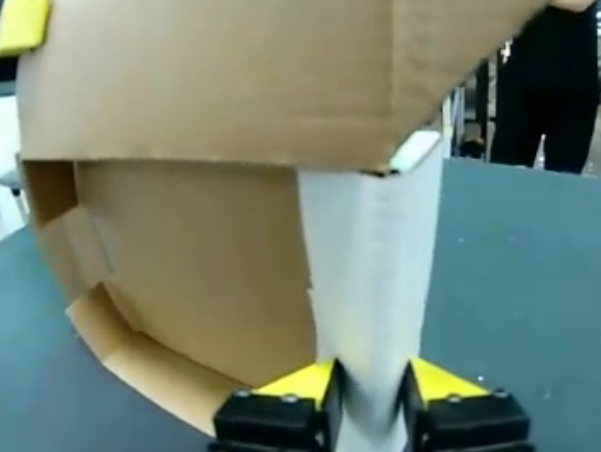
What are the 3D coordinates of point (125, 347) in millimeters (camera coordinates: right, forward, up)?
(-127, 221, -83)

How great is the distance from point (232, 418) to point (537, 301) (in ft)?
0.739

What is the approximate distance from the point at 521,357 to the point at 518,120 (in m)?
1.204

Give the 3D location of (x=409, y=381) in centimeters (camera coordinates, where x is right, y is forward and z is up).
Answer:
(3.0, 9.2, -4.5)

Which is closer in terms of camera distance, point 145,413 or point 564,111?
point 145,413

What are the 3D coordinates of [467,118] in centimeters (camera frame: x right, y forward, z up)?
(131.8, 255.5, 87.7)

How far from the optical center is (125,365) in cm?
20.7

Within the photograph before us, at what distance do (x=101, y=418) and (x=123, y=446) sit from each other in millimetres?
29

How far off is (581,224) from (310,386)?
1.148ft

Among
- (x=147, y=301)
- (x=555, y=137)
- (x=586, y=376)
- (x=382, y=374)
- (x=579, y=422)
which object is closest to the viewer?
(x=382, y=374)

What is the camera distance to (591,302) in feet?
0.615

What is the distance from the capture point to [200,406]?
0.175 metres

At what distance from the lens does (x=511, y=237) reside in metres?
0.287

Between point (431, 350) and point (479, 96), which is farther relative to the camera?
point (479, 96)

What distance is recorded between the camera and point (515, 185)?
15.76 inches

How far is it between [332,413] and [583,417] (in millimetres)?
142

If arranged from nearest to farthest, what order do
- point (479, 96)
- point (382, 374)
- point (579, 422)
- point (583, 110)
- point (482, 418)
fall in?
point (482, 418), point (382, 374), point (579, 422), point (583, 110), point (479, 96)

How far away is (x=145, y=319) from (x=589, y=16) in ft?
4.567

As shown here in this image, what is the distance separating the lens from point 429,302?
9.08 inches

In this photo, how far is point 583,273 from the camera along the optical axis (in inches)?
8.59

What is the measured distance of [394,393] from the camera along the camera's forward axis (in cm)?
9.6

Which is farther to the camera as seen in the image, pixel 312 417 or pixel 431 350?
pixel 431 350

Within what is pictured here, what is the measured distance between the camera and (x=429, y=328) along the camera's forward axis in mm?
207
